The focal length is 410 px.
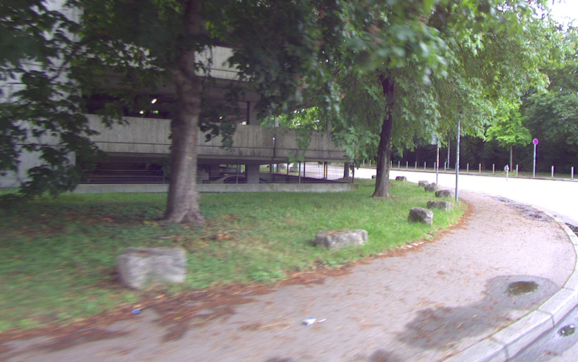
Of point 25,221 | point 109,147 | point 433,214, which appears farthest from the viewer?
point 109,147

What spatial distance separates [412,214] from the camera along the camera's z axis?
8.30 m

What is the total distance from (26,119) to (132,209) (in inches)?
131

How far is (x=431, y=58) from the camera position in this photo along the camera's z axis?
2.99 meters

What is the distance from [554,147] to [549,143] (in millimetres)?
1177

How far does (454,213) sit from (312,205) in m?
3.37

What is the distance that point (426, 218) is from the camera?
25.6 ft

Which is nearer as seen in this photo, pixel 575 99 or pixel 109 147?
pixel 109 147

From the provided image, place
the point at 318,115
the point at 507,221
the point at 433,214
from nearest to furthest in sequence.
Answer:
the point at 433,214 < the point at 507,221 < the point at 318,115

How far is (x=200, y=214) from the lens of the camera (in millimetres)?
8290

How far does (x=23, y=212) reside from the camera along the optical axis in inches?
302

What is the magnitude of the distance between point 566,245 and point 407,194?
2470 centimetres

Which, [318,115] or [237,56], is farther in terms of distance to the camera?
[318,115]

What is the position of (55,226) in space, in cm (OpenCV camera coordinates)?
(-363, 67, 675)

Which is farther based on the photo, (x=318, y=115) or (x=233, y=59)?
(x=318, y=115)

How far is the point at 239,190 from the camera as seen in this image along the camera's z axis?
1381 centimetres

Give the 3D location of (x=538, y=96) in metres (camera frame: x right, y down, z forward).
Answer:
(20.89, -6.76, 32.08)

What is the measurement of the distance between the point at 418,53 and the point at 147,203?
7.82 m

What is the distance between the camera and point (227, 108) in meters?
7.95

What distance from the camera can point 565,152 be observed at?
132ft

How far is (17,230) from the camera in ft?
21.4

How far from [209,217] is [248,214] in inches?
40.9

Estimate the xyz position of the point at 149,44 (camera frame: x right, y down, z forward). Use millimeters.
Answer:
(-1746, -1653, 5207)
